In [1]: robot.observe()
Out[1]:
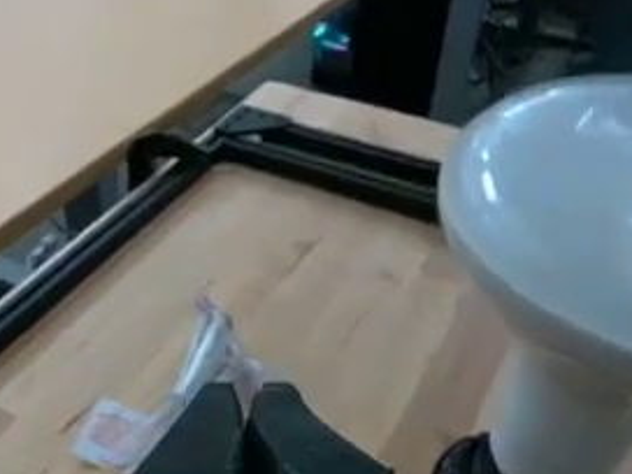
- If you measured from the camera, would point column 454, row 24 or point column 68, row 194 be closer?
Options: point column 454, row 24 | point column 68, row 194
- point column 68, row 194
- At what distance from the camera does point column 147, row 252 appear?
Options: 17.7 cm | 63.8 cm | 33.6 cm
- 63.8 cm
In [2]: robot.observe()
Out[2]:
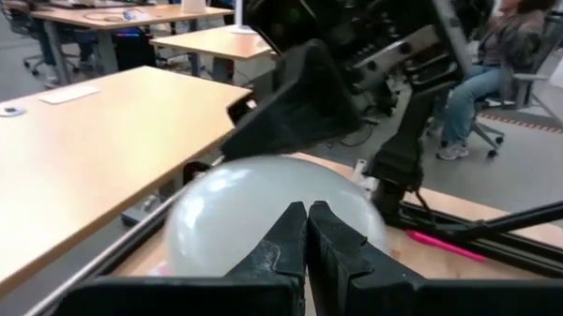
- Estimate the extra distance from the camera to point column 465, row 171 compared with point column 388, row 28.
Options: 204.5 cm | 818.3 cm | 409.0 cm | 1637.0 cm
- 204.5 cm
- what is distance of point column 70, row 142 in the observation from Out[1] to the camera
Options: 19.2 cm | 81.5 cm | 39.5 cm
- 81.5 cm
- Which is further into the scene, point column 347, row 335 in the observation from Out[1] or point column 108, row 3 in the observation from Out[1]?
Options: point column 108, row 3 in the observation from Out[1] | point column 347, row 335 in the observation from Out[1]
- point column 108, row 3 in the observation from Out[1]
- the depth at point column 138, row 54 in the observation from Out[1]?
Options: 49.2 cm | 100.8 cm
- 100.8 cm
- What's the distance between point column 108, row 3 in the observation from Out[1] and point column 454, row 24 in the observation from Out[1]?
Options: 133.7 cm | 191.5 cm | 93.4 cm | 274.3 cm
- 133.7 cm
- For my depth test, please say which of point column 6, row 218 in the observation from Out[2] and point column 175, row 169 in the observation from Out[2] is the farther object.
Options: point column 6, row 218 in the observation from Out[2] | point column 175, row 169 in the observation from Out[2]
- point column 175, row 169 in the observation from Out[2]
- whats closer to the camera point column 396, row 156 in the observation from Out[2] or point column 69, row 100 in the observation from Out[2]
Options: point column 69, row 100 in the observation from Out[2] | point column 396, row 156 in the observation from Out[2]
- point column 396, row 156 in the observation from Out[2]
